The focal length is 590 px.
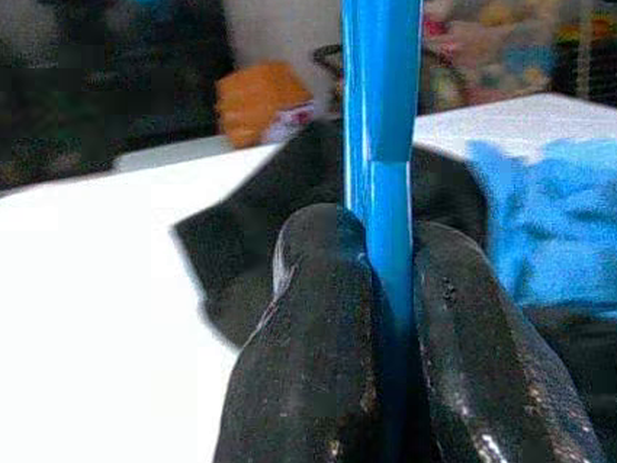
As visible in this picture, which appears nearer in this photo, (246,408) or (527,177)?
(246,408)

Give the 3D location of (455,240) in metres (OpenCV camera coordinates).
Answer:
(0.020, 0.001, 0.081)

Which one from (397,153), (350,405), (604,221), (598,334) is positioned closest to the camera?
(350,405)

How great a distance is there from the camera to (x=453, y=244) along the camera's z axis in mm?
79

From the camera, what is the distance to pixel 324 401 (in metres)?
0.059

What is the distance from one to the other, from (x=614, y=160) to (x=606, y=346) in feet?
0.365

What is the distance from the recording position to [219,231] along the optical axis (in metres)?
0.334

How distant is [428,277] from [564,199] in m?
0.203

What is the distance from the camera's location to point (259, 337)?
6.9 cm

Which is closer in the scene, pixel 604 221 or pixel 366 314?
pixel 366 314

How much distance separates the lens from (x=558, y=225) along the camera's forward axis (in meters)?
0.242

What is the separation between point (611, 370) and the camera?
172 millimetres

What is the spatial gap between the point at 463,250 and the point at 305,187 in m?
0.256

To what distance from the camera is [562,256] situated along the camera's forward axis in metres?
0.226

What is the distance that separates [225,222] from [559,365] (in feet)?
0.919

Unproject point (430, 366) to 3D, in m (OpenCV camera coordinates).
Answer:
(0.013, 0.015, 0.065)

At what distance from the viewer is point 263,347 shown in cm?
6.6

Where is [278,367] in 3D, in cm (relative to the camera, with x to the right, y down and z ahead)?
(-0.3, 1.4, 6.3)

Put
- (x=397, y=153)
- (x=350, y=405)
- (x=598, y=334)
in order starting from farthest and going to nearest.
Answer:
1. (x=598, y=334)
2. (x=397, y=153)
3. (x=350, y=405)

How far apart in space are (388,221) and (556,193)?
210 millimetres

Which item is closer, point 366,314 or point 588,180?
point 366,314

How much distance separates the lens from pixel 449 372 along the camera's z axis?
62mm
